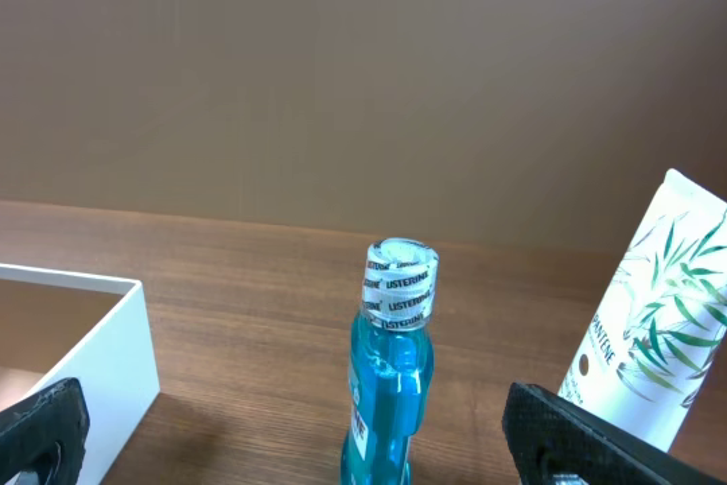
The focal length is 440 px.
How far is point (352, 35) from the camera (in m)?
0.511
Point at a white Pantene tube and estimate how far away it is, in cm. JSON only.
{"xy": [654, 336], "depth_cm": 15.4}
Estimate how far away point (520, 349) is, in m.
0.401
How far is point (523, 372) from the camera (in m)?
0.373
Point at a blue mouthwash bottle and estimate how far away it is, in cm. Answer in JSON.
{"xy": [389, 371], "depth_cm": 18.3}
